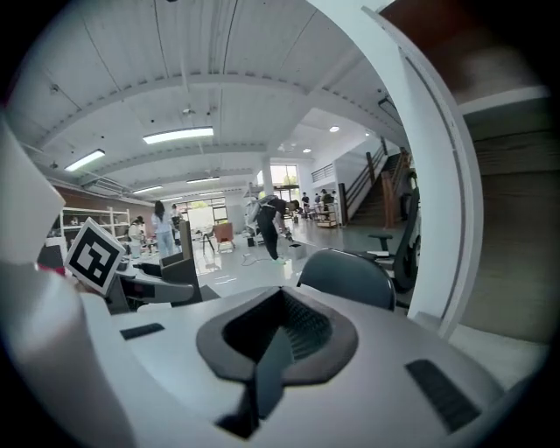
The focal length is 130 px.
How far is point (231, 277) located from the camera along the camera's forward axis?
1978 mm

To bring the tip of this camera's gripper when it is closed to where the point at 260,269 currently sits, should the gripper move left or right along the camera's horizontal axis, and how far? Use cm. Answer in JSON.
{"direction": "left", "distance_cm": 34.1}

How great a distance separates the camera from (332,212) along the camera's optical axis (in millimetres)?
3823

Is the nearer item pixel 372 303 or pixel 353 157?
pixel 372 303

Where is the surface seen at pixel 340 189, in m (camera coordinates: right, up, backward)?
(1.706, 0.977, -3.507)

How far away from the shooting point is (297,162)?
15.505 ft

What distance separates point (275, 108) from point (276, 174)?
275.8 centimetres

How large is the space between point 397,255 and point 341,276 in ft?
1.61

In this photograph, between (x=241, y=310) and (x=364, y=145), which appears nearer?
(x=241, y=310)

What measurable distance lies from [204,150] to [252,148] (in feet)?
3.90

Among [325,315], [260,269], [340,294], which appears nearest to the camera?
[325,315]

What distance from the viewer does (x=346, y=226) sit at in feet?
11.55

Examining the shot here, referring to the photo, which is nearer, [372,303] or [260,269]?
[372,303]

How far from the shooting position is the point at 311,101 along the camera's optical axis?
60.47 inches

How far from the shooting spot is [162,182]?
345.4 cm

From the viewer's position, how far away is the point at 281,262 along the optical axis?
2415 millimetres

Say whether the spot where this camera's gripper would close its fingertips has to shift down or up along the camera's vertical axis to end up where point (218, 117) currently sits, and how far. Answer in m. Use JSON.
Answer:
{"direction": "up", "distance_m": 1.941}

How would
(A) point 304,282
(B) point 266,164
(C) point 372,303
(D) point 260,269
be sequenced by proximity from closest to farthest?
(C) point 372,303 → (A) point 304,282 → (D) point 260,269 → (B) point 266,164

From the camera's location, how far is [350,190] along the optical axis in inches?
143.74

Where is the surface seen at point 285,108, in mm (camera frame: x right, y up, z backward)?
(88, 2054, -1907)

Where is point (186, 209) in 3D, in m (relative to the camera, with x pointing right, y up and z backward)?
(-3.176, 0.483, -3.925)

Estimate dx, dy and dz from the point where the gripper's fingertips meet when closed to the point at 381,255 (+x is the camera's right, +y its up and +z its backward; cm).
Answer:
(73.8, -18.1, -71.1)

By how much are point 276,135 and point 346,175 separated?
7.753 ft

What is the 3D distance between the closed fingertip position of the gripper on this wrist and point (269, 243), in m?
2.24

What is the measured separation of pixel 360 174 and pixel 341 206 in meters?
1.38

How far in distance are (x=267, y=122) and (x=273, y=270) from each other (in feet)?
9.30

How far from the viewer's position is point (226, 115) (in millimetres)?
1862
